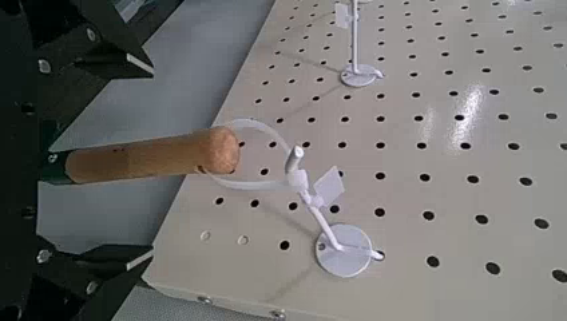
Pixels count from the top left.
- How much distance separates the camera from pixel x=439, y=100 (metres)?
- Roughly 0.236 m.
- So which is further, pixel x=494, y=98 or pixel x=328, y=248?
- Pixel x=494, y=98.
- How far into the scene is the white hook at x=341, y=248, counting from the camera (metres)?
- Roughly 0.172 m.
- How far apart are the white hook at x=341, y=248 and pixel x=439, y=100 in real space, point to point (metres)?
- Roughly 0.152 m.
